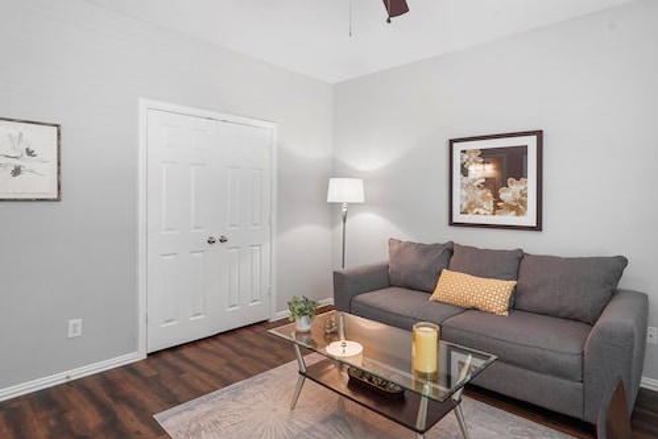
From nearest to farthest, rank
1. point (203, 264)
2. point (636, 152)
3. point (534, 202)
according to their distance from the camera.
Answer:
1. point (636, 152)
2. point (534, 202)
3. point (203, 264)

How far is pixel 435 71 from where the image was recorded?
356 cm

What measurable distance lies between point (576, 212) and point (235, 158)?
3005mm

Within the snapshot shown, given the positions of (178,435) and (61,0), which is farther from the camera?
(61,0)

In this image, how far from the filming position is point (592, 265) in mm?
2467

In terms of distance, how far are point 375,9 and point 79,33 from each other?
6.98 feet

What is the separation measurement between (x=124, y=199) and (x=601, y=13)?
3.86 metres

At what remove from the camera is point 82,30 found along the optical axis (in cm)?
279

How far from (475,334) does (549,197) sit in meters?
1.32

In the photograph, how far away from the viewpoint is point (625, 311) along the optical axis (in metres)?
2.06

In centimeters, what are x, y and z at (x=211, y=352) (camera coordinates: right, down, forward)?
(-97, 110, 334)

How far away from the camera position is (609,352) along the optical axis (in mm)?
1904

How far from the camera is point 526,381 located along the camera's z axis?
2225 millimetres

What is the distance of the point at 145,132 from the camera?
3.15 meters

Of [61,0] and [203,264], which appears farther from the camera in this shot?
[203,264]

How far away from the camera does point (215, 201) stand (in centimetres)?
361

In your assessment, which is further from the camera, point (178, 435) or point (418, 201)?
point (418, 201)

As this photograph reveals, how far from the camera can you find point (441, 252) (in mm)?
3302

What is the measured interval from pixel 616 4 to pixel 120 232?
4037mm

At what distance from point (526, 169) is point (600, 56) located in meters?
0.97

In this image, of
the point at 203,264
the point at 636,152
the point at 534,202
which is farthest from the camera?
the point at 203,264

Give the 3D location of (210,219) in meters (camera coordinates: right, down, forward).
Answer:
(-1.08, -0.01, 3.59)

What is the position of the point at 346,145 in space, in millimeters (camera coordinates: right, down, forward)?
(214, -885, 4459)
